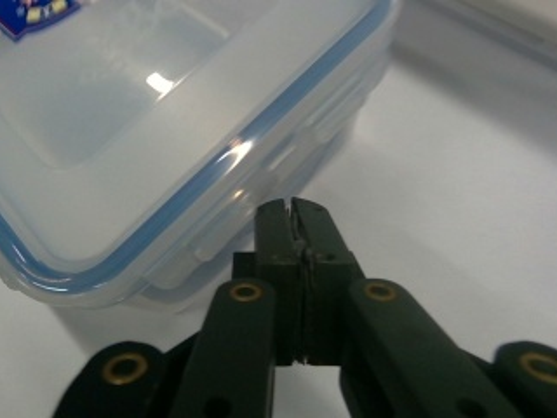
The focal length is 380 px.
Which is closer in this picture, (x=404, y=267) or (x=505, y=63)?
(x=404, y=267)

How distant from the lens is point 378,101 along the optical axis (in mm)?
170

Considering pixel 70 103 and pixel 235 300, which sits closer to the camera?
pixel 235 300

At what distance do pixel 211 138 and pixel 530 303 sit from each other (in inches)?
5.40

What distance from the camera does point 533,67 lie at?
0.171 m

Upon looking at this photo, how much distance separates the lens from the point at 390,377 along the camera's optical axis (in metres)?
0.054

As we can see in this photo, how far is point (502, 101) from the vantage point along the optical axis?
0.166 metres

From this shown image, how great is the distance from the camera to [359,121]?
0.549 feet

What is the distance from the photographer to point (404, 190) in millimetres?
154

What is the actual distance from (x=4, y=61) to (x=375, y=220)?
0.673ft

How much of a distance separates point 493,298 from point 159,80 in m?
0.170

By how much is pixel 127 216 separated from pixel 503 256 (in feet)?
0.480

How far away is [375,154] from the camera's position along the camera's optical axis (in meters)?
0.161

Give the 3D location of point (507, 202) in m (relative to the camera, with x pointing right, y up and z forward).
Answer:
(0.087, 0.002, 0.149)

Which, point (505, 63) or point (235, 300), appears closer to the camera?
point (235, 300)

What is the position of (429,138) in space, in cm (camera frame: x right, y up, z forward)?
(6.3, 2.9, 16.2)

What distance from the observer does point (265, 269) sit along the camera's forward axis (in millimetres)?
77

